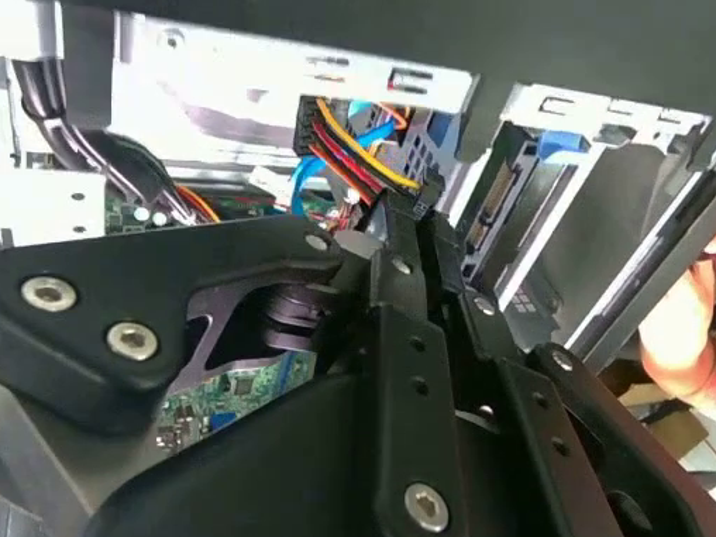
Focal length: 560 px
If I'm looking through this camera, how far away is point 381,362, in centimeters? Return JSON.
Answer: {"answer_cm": 8.6}
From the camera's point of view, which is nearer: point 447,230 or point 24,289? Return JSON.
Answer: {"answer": "point 24,289"}
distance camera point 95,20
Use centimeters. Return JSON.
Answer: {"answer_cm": 10.6}
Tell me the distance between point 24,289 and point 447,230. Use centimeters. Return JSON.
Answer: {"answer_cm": 10.9}
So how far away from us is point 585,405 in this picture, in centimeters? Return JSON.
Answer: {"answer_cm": 10.9}
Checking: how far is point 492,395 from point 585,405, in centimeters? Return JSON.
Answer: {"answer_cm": 2.2}
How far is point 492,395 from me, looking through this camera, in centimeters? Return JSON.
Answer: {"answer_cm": 10.2}
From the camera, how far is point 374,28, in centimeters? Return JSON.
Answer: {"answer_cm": 12.0}
